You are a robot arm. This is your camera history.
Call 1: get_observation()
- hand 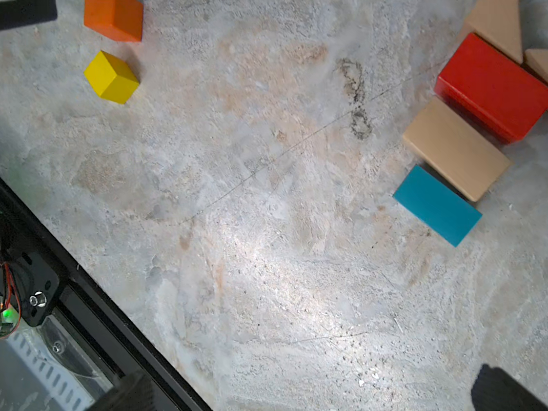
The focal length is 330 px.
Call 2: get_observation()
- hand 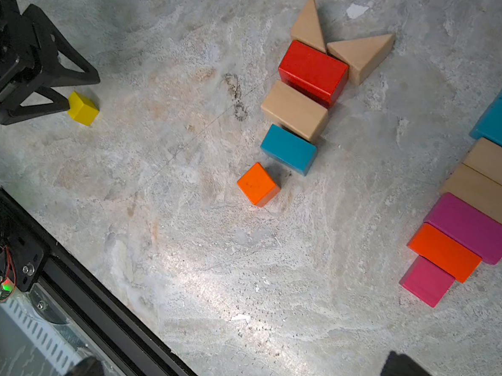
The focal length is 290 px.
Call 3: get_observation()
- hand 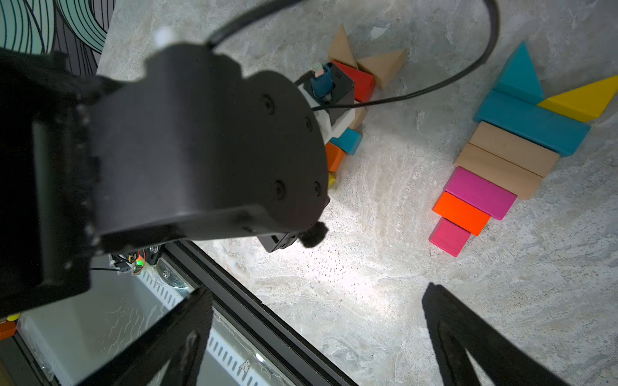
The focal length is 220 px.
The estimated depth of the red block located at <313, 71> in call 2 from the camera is twenty-eight centimetres.
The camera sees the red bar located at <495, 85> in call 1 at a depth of nineteen centimetres.
